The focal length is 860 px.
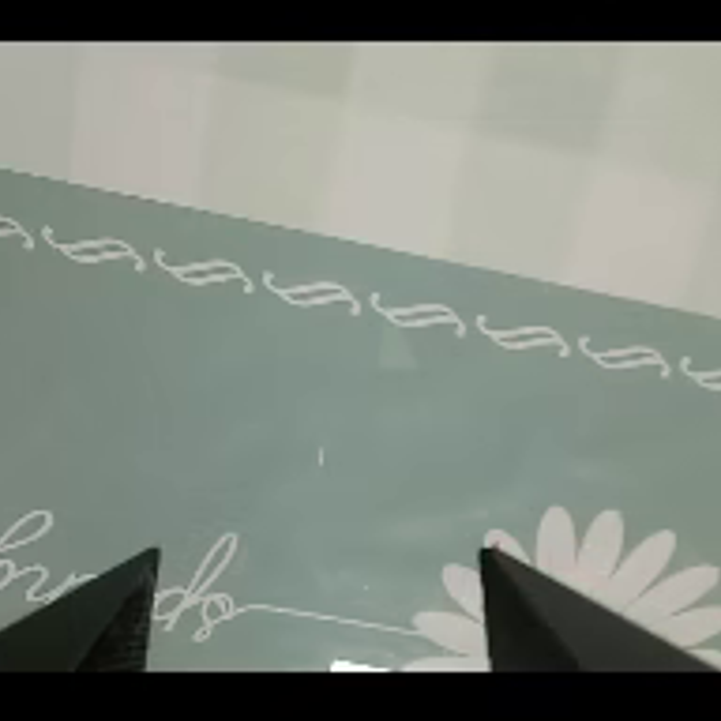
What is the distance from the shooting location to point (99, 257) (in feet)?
0.91

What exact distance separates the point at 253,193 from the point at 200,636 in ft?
0.52

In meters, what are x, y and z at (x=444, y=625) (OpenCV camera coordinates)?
(0.031, 0.096, 0.310)

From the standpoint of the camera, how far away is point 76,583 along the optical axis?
0.30 metres

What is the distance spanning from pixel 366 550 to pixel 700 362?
0.428 ft

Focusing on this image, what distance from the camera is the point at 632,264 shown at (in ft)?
0.95

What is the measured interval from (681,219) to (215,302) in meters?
0.15

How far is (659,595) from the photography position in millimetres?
314

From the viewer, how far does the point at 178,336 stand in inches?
11.19

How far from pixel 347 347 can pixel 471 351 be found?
1.64 inches

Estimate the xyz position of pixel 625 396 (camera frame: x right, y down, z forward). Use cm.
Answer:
(9.0, 1.2, 29.8)

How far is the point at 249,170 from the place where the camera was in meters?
0.27

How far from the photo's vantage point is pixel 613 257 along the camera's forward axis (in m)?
0.29

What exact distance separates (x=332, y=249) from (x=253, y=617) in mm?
134

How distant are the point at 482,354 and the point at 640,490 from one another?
7.5 cm

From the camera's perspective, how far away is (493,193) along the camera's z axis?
0.28m

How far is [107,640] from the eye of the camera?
0.505 ft

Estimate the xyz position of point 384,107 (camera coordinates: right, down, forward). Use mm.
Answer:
(7, -78, 272)
